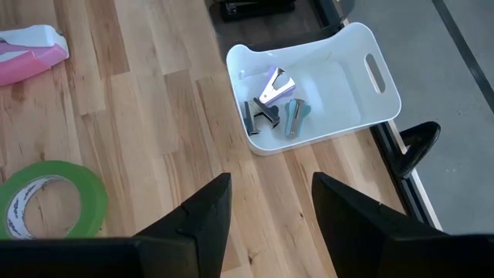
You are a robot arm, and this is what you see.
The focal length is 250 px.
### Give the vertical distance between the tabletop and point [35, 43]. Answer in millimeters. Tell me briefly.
Its height is 36 millimetres.

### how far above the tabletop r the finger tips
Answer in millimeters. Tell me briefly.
The drop is 244 millimetres.

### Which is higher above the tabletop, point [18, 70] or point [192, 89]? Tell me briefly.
It's point [18, 70].

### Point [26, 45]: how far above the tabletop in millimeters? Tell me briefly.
It's 35 millimetres up.

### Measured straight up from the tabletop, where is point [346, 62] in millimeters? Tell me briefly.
It's 23 millimetres up.

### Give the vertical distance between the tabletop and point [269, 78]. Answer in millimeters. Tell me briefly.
Its height is 16 millimetres.

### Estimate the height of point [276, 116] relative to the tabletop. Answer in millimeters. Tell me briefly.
It's 26 millimetres up.

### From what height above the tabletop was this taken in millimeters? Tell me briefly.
It's 353 millimetres up.

